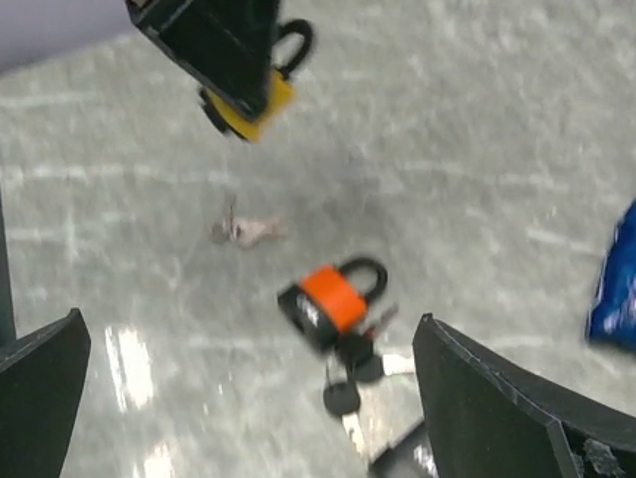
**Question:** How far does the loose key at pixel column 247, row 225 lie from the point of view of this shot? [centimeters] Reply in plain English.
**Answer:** In camera coordinates, the loose key at pixel column 247, row 225 has a depth of 42.5cm.

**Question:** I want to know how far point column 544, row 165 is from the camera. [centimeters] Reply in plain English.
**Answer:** Seen from the camera, point column 544, row 165 lies at a depth of 44.1cm.

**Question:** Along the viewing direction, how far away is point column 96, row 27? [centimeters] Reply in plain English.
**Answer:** Point column 96, row 27 has a depth from the camera of 54.7cm.

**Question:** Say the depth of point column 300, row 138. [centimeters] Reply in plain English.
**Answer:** From the viewpoint of this photo, point column 300, row 138 is 46.2cm away.

